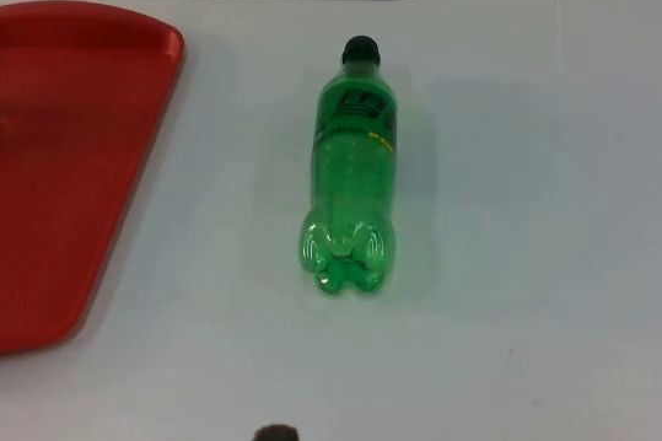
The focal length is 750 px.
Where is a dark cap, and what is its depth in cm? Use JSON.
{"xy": [361, 48], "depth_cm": 59.1}
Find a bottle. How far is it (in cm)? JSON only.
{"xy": [348, 237], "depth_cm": 45.5}
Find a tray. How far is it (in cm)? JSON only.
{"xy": [77, 73], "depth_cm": 66.6}
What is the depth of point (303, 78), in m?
0.65
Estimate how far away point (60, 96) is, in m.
0.65
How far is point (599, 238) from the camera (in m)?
0.51
